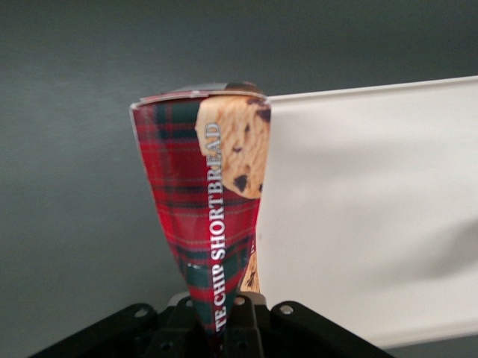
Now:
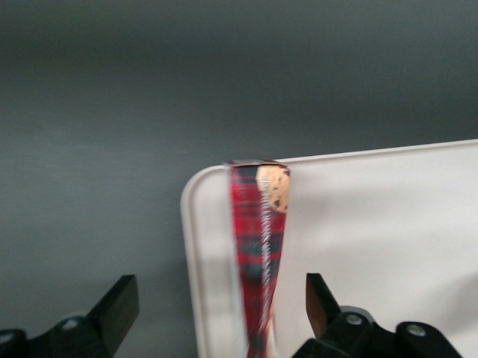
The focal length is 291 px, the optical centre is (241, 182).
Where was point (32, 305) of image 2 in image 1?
[35, 240]
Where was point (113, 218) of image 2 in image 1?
[105, 157]
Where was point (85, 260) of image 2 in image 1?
[81, 199]
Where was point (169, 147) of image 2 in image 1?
[159, 83]
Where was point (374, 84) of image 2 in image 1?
[385, 10]
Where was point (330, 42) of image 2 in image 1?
out of view
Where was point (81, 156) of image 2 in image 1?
[67, 92]
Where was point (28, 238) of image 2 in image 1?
[23, 177]
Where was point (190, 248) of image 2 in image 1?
hidden
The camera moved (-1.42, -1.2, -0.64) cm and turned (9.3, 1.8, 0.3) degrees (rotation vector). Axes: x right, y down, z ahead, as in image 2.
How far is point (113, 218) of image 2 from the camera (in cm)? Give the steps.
Same point in image 1: (105, 157)
Lens distortion: small
With the camera's turn undone = (105, 157) rotated by (-9.3, -1.8, -0.3) degrees = (94, 205)
Disparity in x = 94 - 113 = -19 px
Pixels from centre = 94 - 241 = -147 px
Depth = (focal length · move right - pixels from centre · move ahead) / disparity = (291 · (-1.42) - (-147) · (-0.64)) / (-19) = (-413.22 - 94.08) / (-19) = -507.3 / (-19) = 26.7 cm
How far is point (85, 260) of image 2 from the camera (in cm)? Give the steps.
Same point in image 1: (81, 199)
Lens distortion: small
With the camera's turn undone = (81, 199) rotated by (-9.3, -1.8, -0.3) degrees = (65, 249)
Disparity in x = 65 - 85 = -20 px
Pixels from centre = 65 - 241 = -176 px
Depth = (focal length · move right - pixels from centre · move ahead) / disparity = (291 · (-1.42) - (-176) · (-0.64)) / (-20) = (-413.22 - 112.64) / (-20) = -525.86 / (-20) = 26.3 cm
